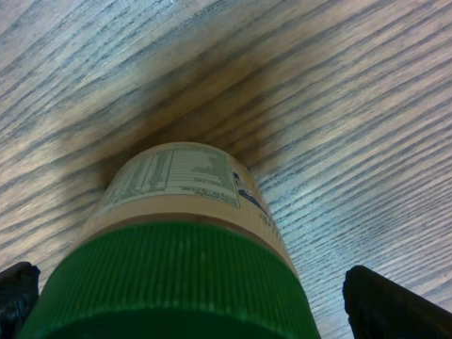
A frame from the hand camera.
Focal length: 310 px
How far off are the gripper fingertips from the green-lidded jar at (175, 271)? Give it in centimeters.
Roughly 3.9 centimeters.

